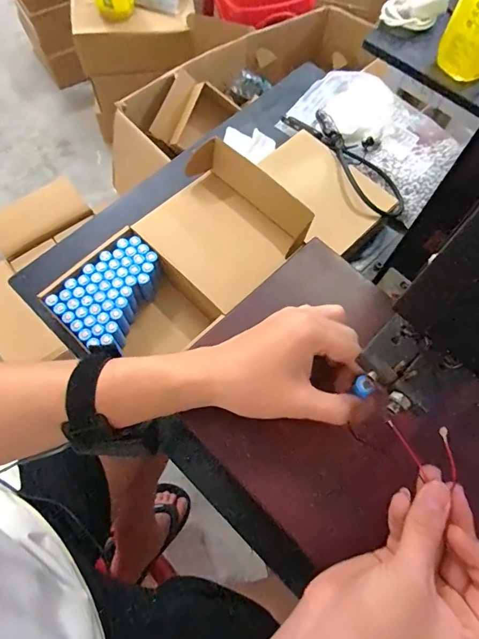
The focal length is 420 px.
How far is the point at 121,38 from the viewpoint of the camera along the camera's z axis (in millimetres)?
1278

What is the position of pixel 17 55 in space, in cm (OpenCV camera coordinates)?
(-88.7, -105.4, 168.9)

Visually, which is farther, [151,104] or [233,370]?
[151,104]

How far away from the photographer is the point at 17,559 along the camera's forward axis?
1.379 feet

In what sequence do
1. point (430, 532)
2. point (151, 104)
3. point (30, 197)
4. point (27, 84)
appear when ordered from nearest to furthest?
point (430, 532) < point (151, 104) < point (30, 197) < point (27, 84)

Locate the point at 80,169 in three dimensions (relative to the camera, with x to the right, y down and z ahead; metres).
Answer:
(-0.551, -0.519, 1.466)

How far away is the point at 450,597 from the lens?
259 mm

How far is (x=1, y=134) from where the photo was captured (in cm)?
148.2

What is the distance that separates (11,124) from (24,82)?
0.28m

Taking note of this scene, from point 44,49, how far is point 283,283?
1648 millimetres

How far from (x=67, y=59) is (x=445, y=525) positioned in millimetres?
1857

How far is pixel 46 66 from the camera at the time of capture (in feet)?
5.37

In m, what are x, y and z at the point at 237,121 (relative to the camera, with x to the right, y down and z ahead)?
(-0.003, -0.309, 0.660)

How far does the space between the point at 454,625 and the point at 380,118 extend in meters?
0.58

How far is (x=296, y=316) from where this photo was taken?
0.32m

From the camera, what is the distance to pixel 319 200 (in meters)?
0.54

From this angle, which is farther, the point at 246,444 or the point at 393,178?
the point at 393,178

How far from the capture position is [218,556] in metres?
1.04

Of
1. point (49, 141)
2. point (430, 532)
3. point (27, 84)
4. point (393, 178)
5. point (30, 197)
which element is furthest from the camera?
point (27, 84)

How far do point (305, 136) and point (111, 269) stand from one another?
1.035 ft

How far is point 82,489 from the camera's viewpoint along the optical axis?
54.0 cm

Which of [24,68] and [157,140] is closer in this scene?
[157,140]

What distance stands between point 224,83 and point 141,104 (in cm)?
27.1
